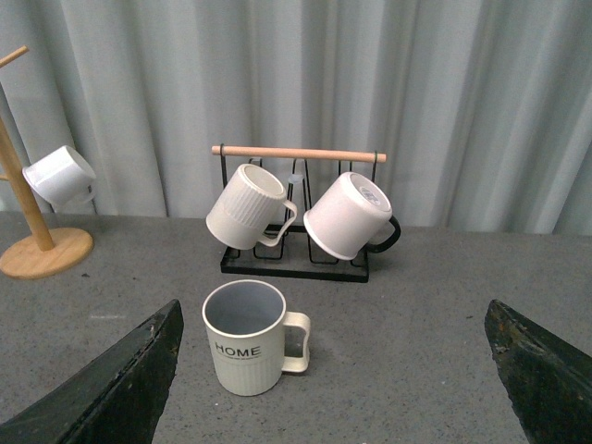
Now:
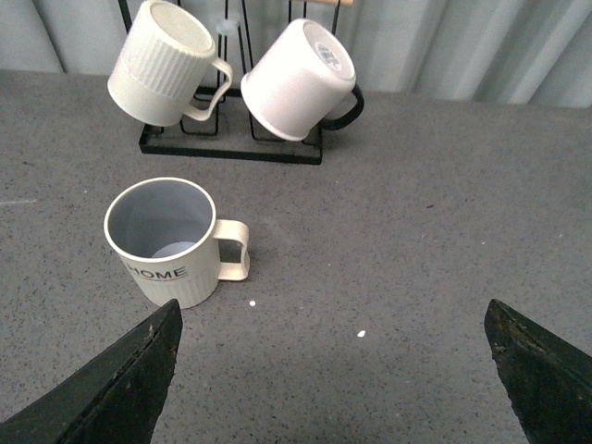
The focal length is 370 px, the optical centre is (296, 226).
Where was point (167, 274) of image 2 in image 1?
[246, 352]
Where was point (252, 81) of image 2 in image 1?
[312, 215]
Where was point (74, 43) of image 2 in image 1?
[178, 196]
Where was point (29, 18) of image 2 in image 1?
[153, 181]
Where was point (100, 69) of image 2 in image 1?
[193, 214]
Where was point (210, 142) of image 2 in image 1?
[275, 265]
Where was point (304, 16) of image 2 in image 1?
[350, 170]
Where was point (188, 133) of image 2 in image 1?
[258, 258]
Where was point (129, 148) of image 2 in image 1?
[212, 269]
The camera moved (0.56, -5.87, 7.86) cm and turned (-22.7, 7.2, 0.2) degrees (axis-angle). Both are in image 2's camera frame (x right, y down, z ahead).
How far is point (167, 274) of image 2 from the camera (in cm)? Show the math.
Same point in image 1: (246, 352)
Lens distortion: small
With the camera's turn undone = (246, 352) rotated by (22.7, -7.2, -0.2) degrees = (201, 202)
Parallax in y = 202 - 274 = -72 px
Pixels from centre = 202 - 226 = -24 px
Depth = (focal length * move down - pixels from centre * move ahead) / parallax = (370 * (-5.87) - (-24) * 7.86) / (-72) = (-2171.9 - (-188.64)) / (-72) = -1983.26 / (-72) = 27.5 cm
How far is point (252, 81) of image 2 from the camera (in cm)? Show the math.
Same point in image 1: (312, 215)
Lens distortion: small
With the camera's turn undone = (312, 215) rotated by (22.7, -7.2, -0.2) degrees = (264, 58)
Parallax in y = 58 - 81 = -23 px
Pixels from centre = 58 - 226 = -168 px
Depth = (focal length * move down - pixels from centre * move ahead) / parallax = (370 * (-5.87) - (-168) * 7.86) / (-23) = (-2171.9 - (-1320.48)) / (-23) = -851.42 / (-23) = 37.0 cm
